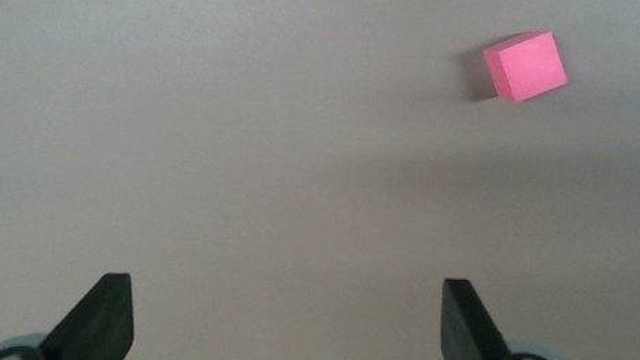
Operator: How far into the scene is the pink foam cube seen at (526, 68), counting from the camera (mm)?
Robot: Estimated at 560 millimetres.
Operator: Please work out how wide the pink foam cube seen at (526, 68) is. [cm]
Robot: Approximately 7.3 centimetres.
